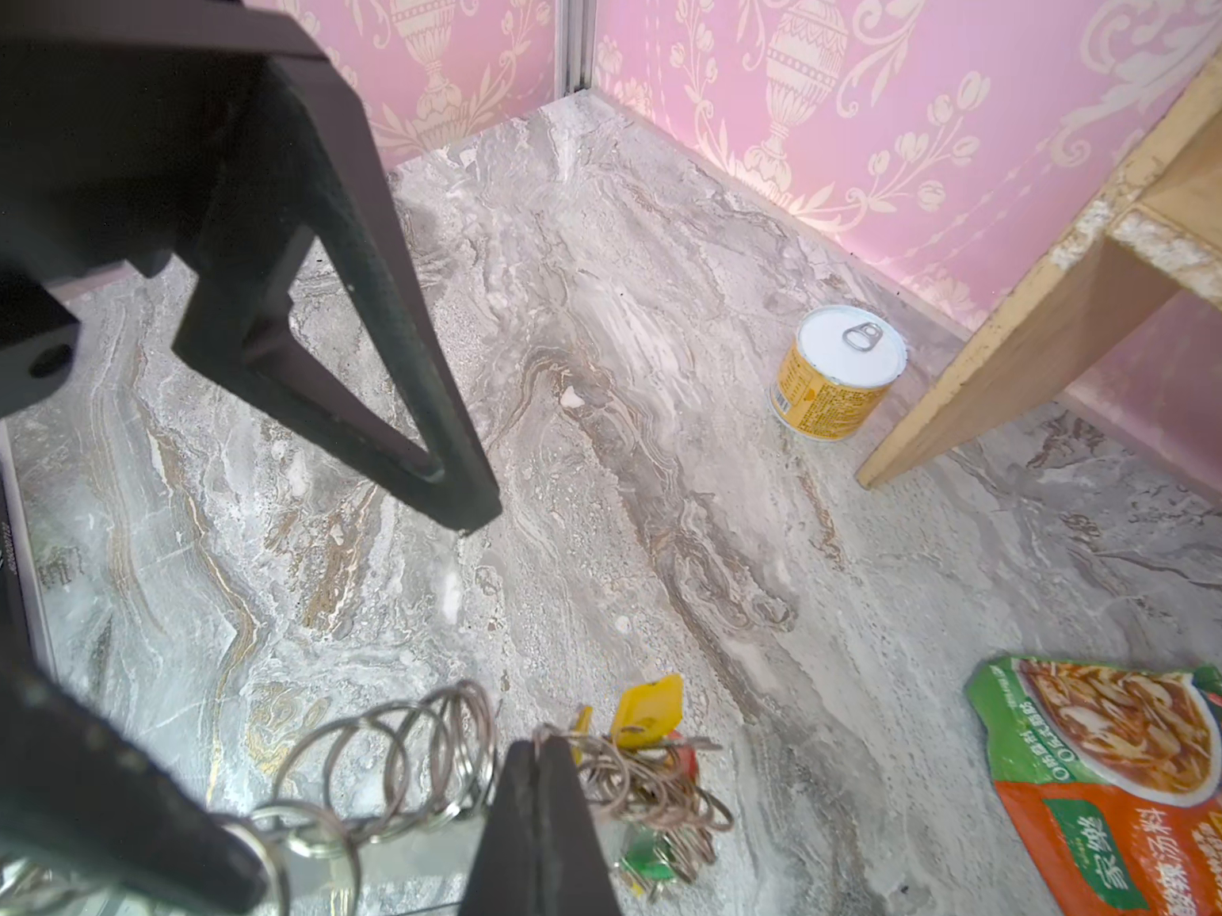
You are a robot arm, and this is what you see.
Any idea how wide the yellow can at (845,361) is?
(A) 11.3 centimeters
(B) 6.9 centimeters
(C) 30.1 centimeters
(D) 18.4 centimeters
B
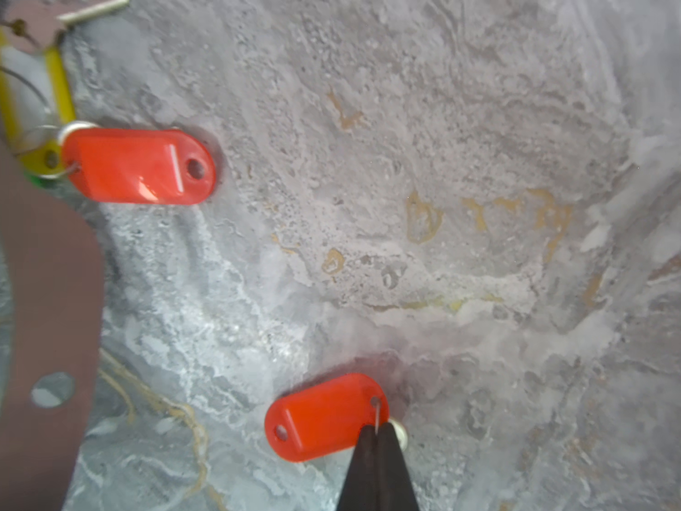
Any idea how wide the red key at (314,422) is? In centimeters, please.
2.3 centimeters.
